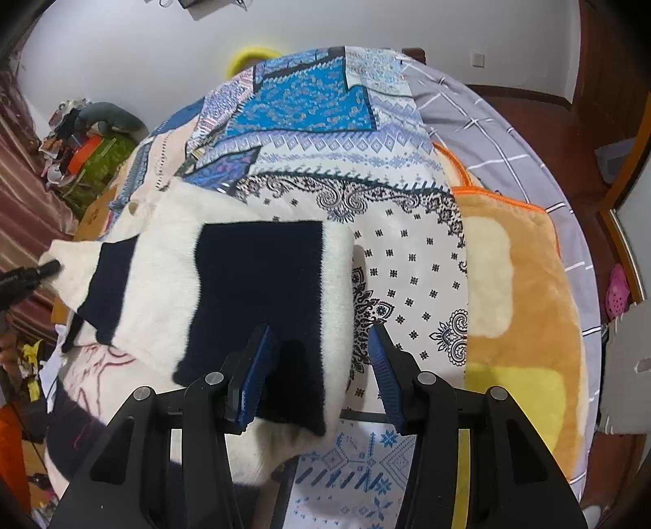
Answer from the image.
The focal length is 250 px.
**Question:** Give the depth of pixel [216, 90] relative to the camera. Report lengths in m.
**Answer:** 0.504

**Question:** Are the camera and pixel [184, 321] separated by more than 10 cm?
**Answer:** Yes

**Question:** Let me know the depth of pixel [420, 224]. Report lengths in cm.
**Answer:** 21.0

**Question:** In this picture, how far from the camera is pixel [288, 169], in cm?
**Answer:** 24.3

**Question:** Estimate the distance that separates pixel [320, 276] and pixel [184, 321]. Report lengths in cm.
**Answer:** 10.5

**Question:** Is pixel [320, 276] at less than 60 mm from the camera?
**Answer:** No

